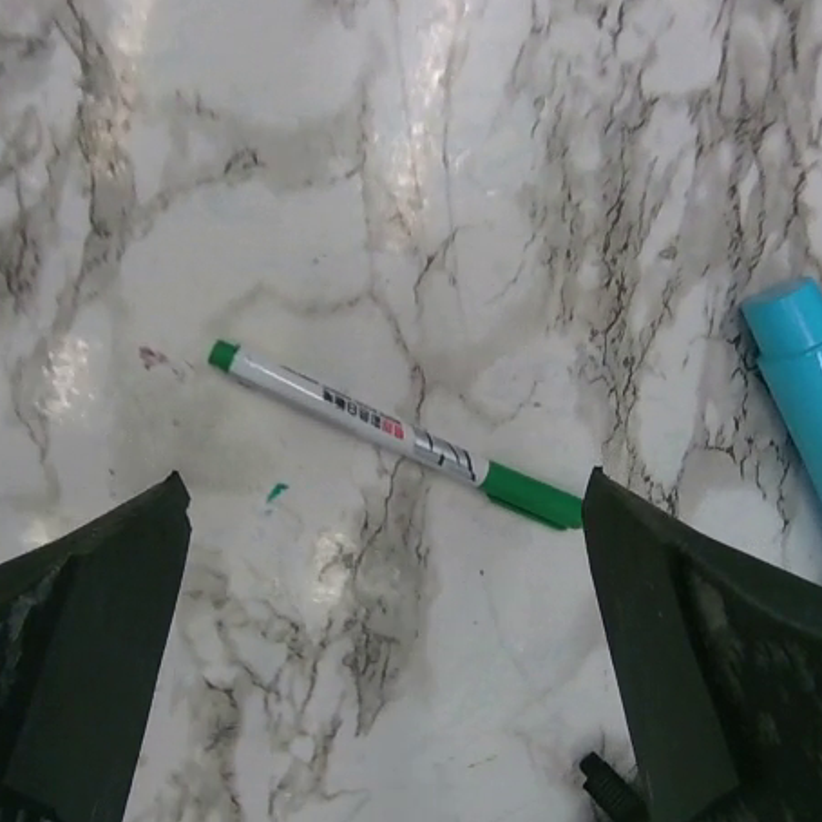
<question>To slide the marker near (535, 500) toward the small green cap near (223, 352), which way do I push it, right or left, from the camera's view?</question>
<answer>Left.</answer>
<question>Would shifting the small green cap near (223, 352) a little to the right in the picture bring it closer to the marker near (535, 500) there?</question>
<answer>Yes.</answer>
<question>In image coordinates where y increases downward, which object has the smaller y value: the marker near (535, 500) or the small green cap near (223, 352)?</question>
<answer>The small green cap.</answer>
